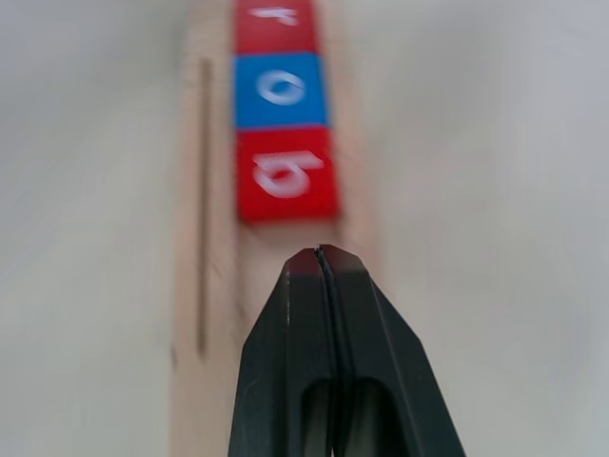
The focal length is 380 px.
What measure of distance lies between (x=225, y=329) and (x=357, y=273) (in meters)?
0.05

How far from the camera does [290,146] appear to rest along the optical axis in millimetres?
115

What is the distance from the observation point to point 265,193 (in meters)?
0.11

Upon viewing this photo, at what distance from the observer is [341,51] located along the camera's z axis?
5.43 inches

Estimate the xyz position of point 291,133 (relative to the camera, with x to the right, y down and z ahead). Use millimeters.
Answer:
(-2, -29, 116)

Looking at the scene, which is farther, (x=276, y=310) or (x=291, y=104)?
(x=291, y=104)

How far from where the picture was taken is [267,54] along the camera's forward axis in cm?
12.8

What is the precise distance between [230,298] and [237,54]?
0.08 m

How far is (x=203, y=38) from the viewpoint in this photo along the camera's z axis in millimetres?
136

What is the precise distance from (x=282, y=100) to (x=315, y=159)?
24mm

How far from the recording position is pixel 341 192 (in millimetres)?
114

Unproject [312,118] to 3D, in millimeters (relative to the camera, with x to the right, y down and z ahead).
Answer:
(4, -35, 118)

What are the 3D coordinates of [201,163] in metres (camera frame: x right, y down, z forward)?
(-0.031, -0.021, 0.120)

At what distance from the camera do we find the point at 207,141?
122 mm

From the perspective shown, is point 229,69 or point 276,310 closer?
point 276,310

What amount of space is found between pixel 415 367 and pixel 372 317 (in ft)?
0.03

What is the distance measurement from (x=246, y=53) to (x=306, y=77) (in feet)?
0.08

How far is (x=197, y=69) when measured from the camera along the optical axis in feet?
0.43

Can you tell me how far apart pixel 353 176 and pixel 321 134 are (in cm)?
1.7

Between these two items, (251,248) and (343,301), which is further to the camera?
(251,248)

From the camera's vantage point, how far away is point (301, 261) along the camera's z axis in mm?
81
